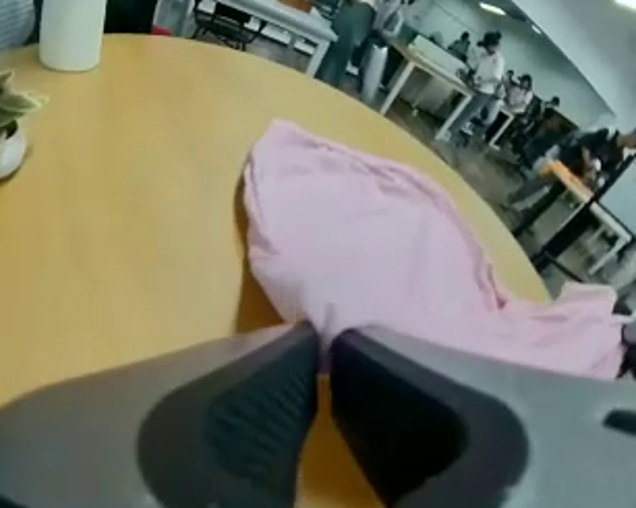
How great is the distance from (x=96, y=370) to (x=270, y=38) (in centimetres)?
389.9

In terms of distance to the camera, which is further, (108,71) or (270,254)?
(108,71)

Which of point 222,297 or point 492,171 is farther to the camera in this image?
point 492,171

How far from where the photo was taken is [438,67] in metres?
3.011

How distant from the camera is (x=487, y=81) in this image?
292.0 cm

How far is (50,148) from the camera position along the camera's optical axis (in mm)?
247

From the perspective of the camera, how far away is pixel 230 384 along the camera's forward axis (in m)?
0.077

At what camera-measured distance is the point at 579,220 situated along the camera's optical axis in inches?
82.76

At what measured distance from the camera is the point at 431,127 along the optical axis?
12.089ft

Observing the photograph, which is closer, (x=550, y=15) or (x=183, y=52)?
(x=183, y=52)

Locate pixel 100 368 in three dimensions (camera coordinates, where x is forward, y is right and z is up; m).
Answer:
(0.182, -0.137, -0.080)

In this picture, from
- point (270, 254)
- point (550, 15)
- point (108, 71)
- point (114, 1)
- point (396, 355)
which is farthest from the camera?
point (550, 15)

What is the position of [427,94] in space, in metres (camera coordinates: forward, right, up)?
(3.660, 1.501, 2.088)

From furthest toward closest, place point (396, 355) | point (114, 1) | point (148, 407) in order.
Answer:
1. point (114, 1)
2. point (396, 355)
3. point (148, 407)

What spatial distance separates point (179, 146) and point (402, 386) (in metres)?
0.358

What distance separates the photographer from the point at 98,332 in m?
0.193

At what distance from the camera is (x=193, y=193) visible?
0.309 m

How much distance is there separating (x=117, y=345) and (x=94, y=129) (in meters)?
0.248

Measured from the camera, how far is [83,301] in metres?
0.199

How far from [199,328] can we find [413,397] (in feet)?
0.625

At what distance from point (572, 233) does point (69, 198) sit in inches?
118.32

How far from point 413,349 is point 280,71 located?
0.741m

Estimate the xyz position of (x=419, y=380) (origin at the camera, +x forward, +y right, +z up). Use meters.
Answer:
(0.080, 0.025, -0.033)
